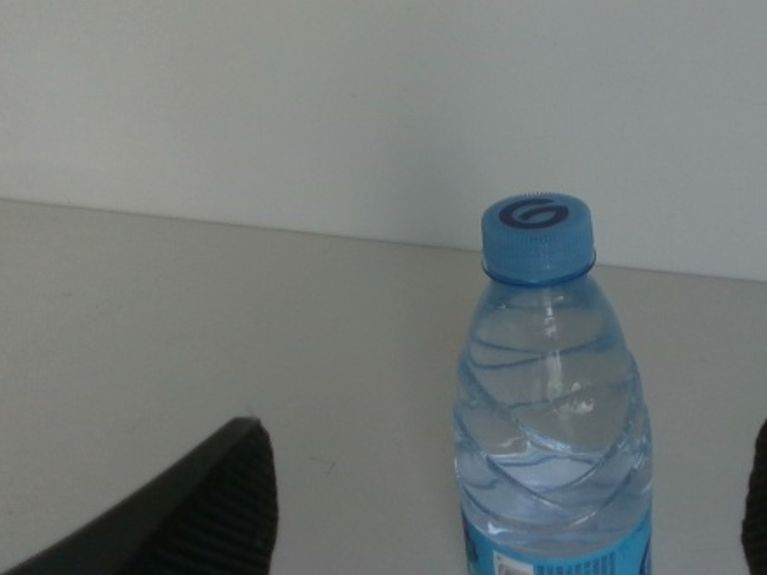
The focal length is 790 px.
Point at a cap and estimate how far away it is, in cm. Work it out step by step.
Location: (536, 225)
Edge pixels: (484, 242), (592, 236)
Span in the image = √((592 - 484)² + (242 - 236)²) = 108 px
Real span ≈ 3.0 cm
Distance = focal length × real span / span in the image = 790 × 3.0 / 108 = 21.9 cm
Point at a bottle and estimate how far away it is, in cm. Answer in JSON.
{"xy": [551, 424], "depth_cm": 23.3}
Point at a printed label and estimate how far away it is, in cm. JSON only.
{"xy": [481, 551], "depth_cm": 26.4}
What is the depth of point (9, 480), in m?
0.388
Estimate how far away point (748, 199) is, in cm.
44.8
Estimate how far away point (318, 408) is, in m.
0.418
